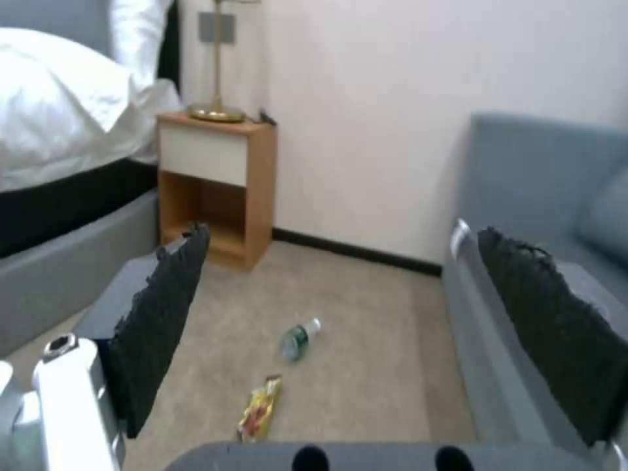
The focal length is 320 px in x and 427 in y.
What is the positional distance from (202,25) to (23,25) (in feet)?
2.109

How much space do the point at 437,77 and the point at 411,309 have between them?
0.721 metres

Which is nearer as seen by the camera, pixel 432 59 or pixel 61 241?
pixel 61 241

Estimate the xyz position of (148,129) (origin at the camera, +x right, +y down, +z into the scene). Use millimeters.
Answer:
(-635, -304, 1203)

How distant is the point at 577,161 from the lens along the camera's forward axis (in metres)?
1.107

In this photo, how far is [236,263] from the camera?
132.3 cm

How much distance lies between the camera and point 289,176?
1.532 meters

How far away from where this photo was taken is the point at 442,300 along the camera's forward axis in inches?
52.08

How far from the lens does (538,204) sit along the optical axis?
1.160 meters

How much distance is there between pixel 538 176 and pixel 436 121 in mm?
412

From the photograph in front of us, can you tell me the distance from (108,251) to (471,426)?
118.7 centimetres

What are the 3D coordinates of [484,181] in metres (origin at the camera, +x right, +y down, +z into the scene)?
(0.649, -0.156, 1.217)

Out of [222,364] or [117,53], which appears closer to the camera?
[222,364]

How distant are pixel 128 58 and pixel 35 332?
0.809 metres

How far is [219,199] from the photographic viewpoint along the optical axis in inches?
59.67

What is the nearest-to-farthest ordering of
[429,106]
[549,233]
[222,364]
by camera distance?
[222,364], [549,233], [429,106]

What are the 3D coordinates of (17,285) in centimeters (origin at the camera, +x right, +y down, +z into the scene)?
(-77.0, 9.7, 81.5)

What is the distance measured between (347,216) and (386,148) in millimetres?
293

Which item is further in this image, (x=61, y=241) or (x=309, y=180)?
(x=309, y=180)

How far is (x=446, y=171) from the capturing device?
137.7 centimetres

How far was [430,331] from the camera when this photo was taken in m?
1.142

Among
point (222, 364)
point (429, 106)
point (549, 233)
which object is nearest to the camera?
point (222, 364)

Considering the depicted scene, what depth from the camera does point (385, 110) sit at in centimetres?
137.9
